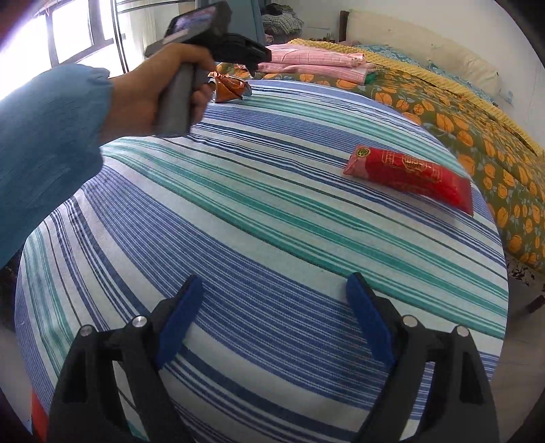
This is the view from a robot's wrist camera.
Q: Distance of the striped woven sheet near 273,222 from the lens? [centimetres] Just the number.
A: 14.7
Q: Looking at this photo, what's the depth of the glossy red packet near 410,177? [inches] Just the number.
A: 5.6
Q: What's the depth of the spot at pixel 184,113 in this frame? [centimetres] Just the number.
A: 15.5
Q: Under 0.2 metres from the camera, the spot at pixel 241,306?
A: yes
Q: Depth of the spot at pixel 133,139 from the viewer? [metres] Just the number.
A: 0.257
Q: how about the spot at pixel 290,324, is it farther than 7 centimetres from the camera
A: yes
